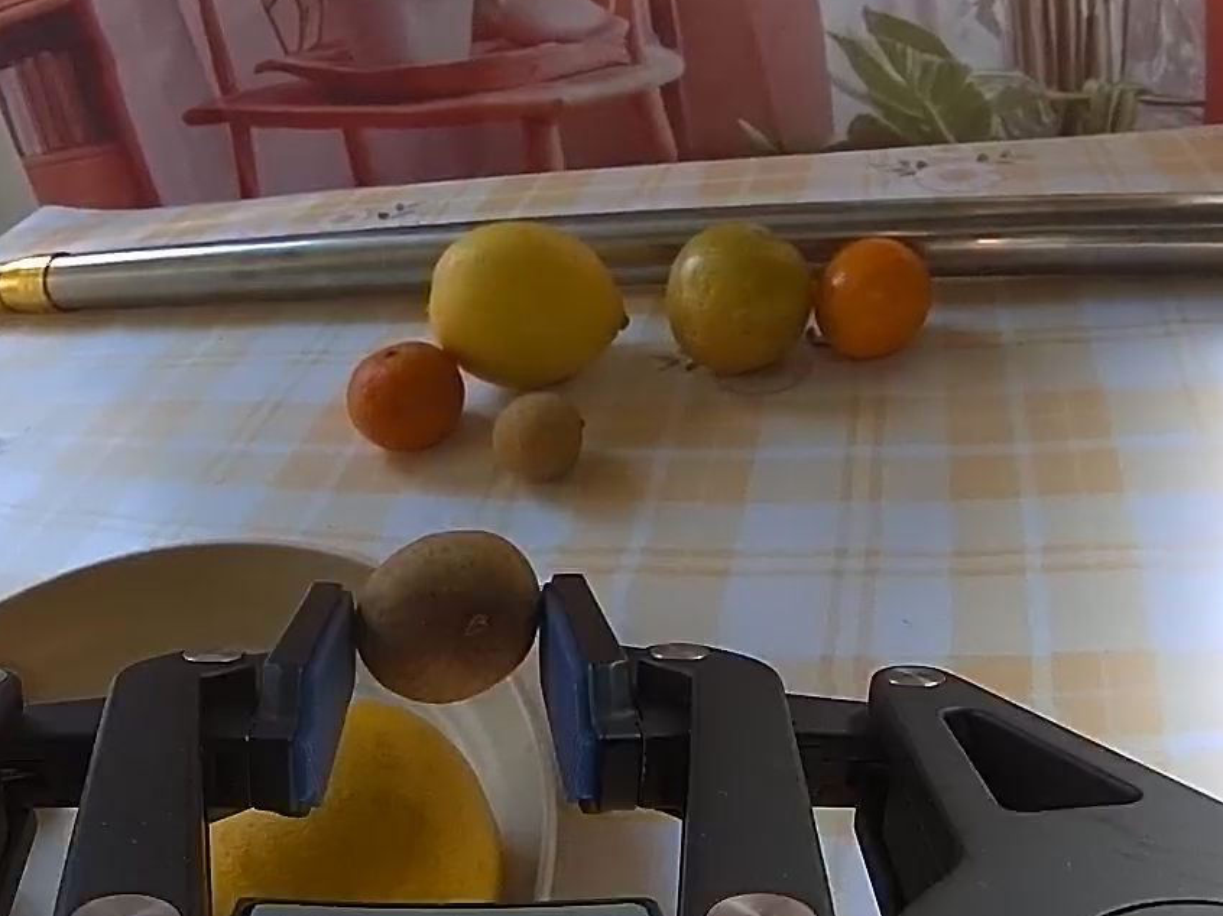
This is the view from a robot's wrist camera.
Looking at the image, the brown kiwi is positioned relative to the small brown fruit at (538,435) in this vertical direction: down.
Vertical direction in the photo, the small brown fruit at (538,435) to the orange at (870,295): up.
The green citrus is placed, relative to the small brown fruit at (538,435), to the right in this shot.
